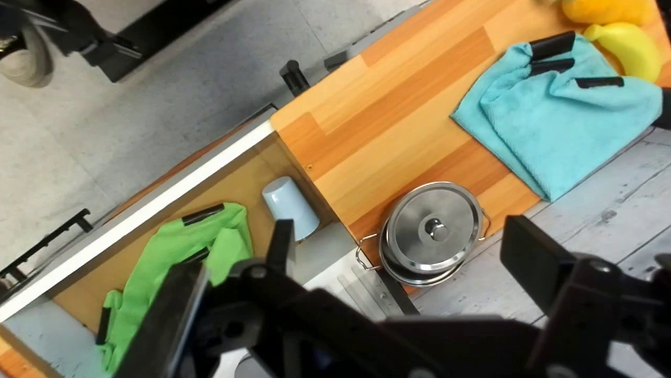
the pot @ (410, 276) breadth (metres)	0.114
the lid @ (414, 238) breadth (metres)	0.096
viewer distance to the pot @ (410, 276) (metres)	0.392
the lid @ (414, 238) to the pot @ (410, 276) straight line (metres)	0.043
